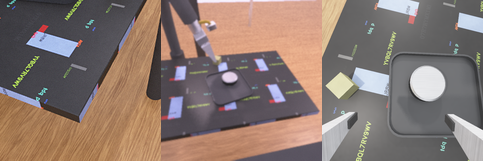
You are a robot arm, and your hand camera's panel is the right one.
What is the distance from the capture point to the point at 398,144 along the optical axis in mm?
254

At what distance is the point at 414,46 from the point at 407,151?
26.8 centimetres

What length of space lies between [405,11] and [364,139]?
370mm

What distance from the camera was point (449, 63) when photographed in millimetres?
304

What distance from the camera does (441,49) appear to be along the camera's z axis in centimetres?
31.5

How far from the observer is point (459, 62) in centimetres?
30.8

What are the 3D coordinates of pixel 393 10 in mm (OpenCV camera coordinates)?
(-27, -211, 331)

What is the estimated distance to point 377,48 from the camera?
301mm

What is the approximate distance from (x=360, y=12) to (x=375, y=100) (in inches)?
10.41

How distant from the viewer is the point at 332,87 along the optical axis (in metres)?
0.230

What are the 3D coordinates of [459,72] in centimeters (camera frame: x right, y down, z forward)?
(15.4, -2.2, 30.1)

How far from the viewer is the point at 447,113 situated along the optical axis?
0.903ft

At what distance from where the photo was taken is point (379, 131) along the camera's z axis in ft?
0.844

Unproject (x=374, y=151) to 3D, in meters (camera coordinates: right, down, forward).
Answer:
(-0.064, 0.161, 0.247)

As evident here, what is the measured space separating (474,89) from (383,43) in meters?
0.276

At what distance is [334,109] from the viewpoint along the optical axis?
260 millimetres

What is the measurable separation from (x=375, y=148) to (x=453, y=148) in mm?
183
